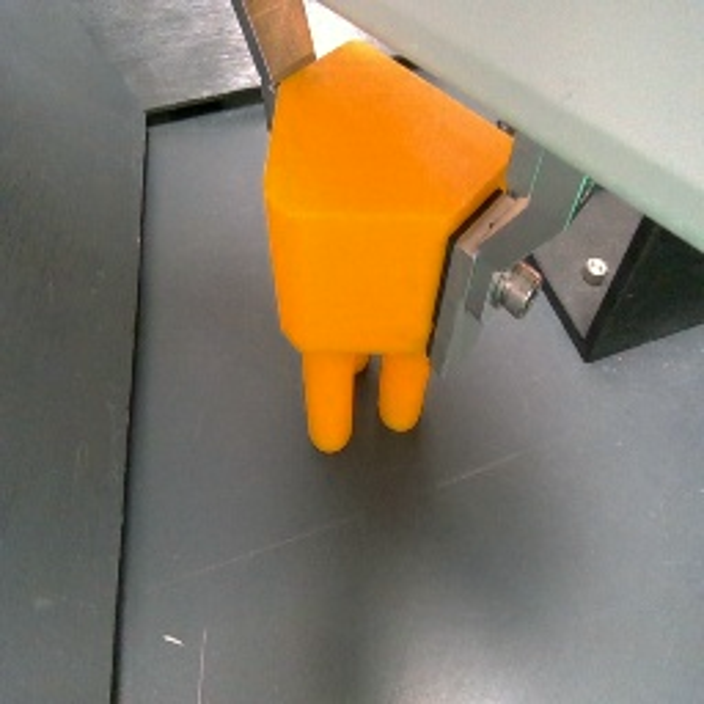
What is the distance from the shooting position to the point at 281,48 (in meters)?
0.134

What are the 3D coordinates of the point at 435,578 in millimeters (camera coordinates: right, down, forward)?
(34, 62, 158)

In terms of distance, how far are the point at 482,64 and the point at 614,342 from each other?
0.537 feet

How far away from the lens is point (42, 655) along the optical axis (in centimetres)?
12.8

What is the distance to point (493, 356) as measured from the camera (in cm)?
20.5

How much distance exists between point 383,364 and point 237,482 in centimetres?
7.1

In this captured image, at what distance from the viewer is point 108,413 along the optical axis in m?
0.179

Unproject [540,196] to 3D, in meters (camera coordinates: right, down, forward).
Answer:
(0.042, -0.025, 0.091)

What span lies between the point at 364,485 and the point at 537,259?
0.131m

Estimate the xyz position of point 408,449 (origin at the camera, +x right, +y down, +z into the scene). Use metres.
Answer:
(0.027, 0.030, 0.183)

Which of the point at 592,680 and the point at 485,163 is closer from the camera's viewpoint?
the point at 485,163

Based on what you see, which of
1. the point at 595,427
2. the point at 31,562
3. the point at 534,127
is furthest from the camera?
the point at 595,427

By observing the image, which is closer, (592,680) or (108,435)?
(592,680)

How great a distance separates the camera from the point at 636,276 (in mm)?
169

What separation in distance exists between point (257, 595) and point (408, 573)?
56 millimetres

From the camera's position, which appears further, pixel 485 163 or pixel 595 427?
pixel 595 427

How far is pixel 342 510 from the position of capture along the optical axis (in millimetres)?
172

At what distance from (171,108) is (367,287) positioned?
0.256m

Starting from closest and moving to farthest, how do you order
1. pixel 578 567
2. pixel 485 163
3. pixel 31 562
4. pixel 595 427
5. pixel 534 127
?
pixel 534 127 → pixel 485 163 → pixel 31 562 → pixel 578 567 → pixel 595 427

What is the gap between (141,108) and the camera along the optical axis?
300 mm

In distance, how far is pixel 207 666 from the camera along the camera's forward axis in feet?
0.481

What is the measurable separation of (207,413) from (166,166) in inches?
6.16

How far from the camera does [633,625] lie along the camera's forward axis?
0.149 metres
